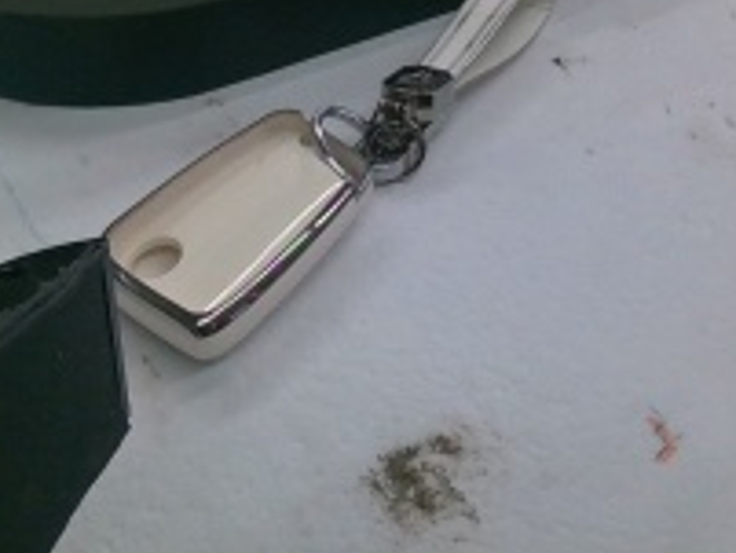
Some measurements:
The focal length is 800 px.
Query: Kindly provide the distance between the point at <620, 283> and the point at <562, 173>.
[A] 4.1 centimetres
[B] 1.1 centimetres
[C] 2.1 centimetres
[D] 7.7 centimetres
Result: A
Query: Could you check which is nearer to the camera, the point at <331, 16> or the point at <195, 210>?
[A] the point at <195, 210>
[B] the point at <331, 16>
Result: A
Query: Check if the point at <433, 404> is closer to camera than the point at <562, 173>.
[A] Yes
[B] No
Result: A
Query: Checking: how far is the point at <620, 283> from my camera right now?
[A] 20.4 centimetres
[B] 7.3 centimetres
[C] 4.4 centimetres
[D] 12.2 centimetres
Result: A
